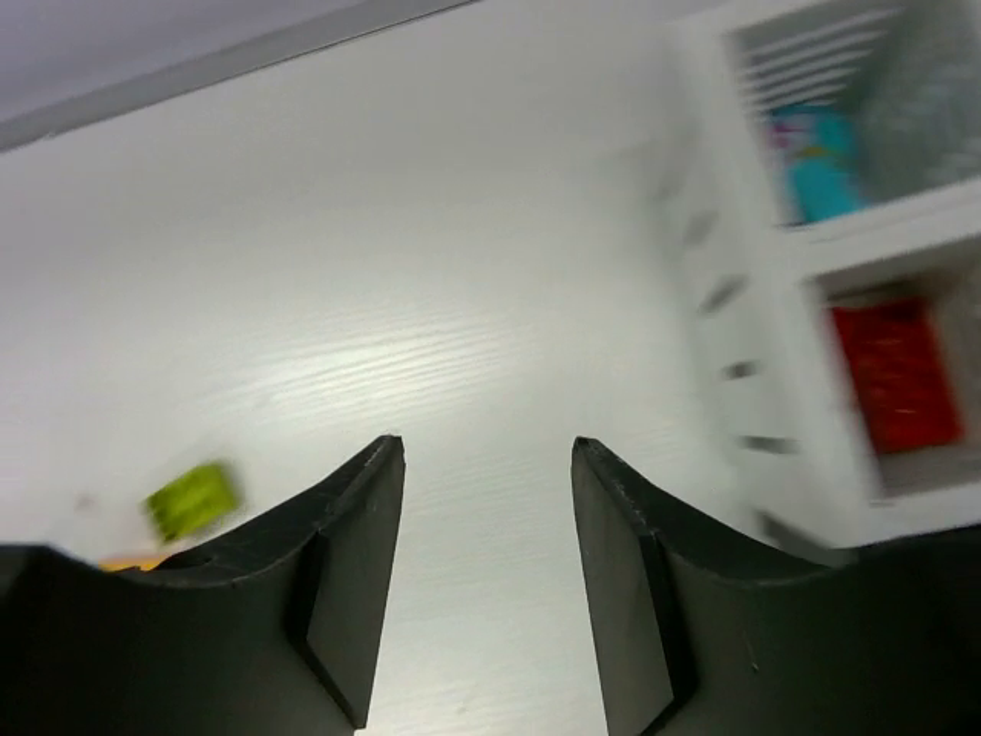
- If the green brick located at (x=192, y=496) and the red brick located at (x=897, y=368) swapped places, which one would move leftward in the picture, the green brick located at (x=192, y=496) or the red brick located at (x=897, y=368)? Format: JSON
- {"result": "the red brick"}
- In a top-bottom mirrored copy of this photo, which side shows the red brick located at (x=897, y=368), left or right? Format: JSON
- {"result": "right"}
